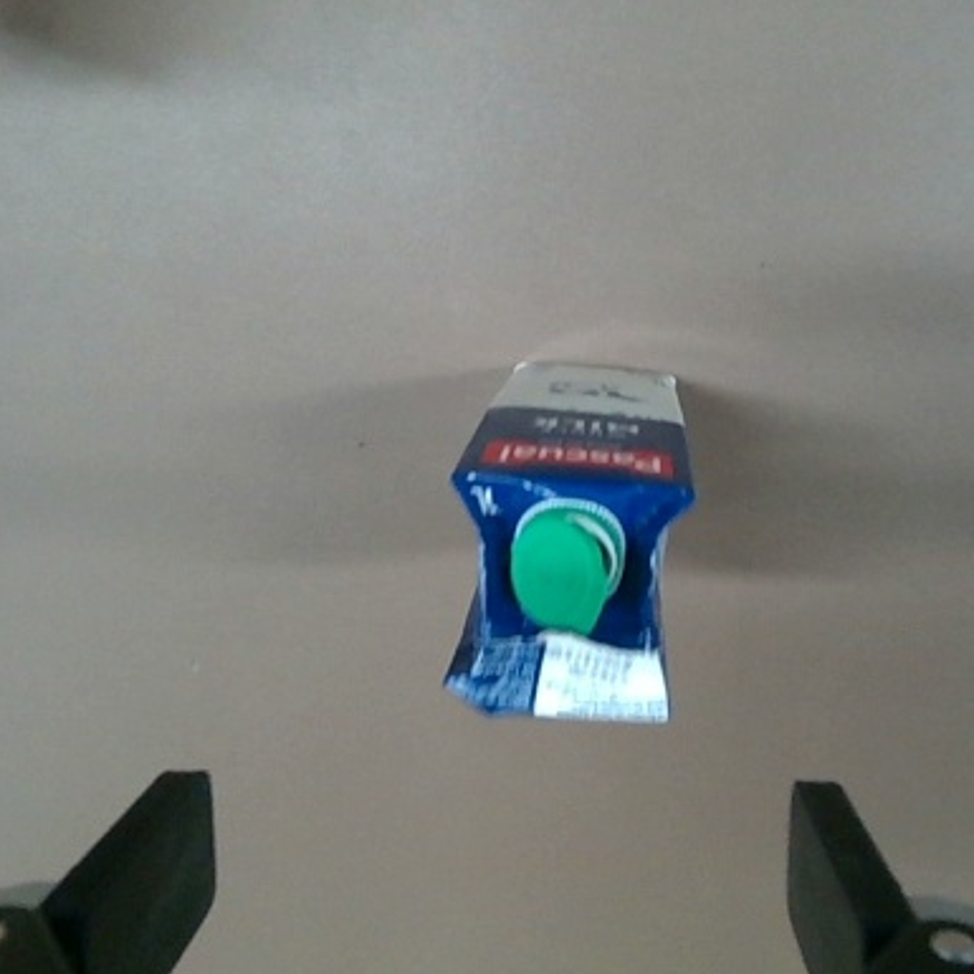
- Based on this wrist cam shot, is the green cap located at (x=570, y=540) left of where the TCP is now?
- No.
- how far till the fingertips are even with the green cap located at (x=570, y=540)
Round it. Tell me briefly.
- 10 centimeters more.
